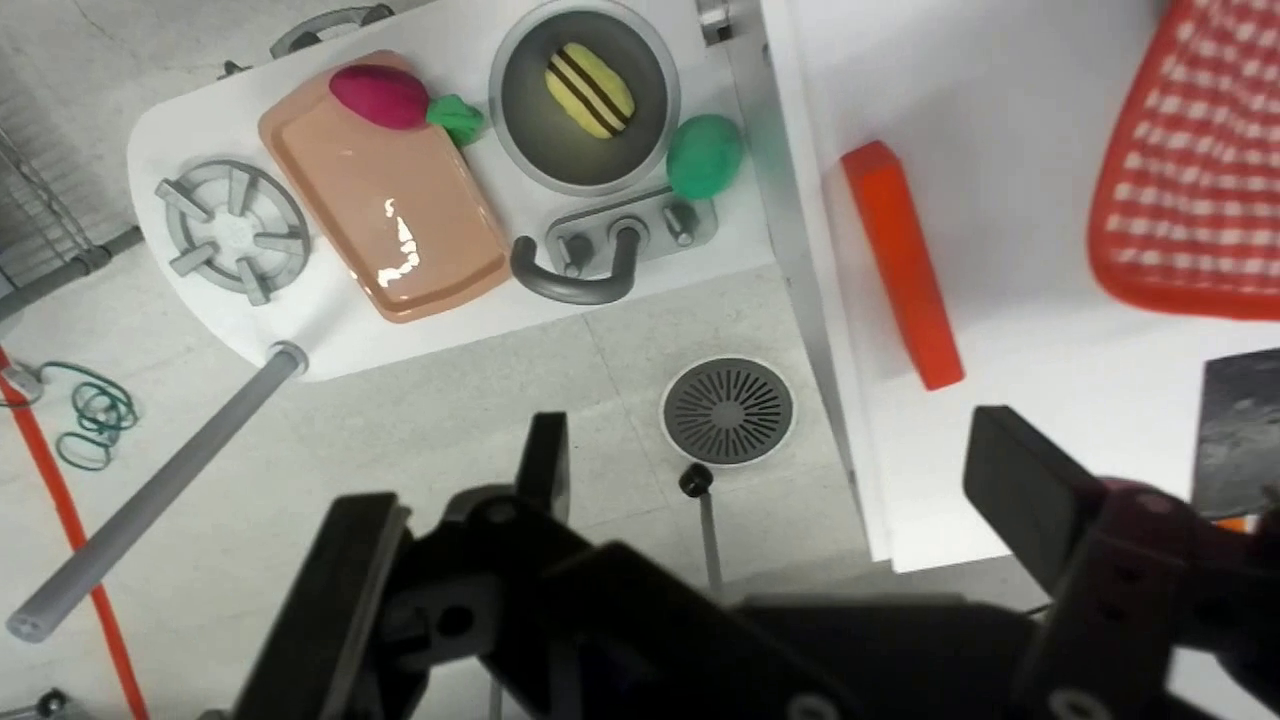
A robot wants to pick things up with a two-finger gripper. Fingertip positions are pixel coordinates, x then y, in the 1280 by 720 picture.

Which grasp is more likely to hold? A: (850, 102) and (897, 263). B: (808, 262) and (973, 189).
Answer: B

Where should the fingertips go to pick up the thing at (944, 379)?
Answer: [[848, 280], [951, 243]]

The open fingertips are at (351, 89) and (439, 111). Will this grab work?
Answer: No

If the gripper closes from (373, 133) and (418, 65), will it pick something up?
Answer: Yes

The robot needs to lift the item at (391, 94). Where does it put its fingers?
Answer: [[339, 58], [425, 133]]

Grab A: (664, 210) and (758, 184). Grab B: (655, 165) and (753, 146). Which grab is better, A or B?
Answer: B

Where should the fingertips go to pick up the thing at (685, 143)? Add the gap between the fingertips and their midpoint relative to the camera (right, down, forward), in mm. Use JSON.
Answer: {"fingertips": [[654, 165], [754, 144]], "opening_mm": 85, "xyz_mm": [55, -172, 616]}

